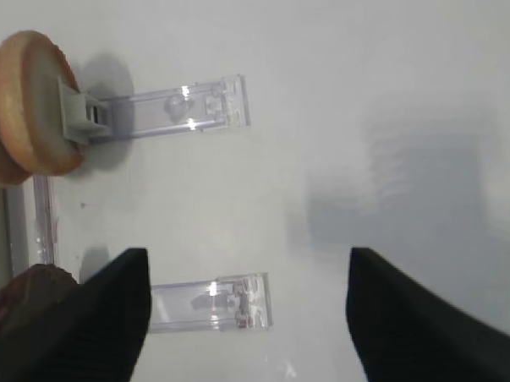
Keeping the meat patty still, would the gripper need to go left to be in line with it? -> yep
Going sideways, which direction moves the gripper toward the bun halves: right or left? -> left
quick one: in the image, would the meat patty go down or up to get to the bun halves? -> up
